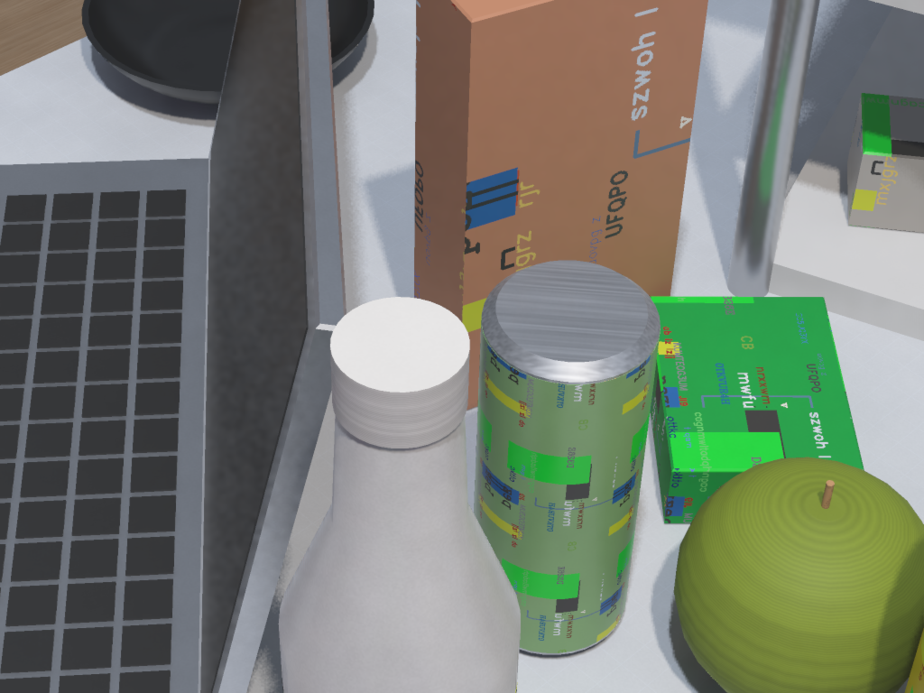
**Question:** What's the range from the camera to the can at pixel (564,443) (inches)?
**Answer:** 22.4

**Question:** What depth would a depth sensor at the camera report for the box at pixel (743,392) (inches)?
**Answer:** 27.4

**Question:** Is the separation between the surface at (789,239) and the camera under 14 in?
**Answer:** No.

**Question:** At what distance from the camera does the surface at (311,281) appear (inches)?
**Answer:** 19.0

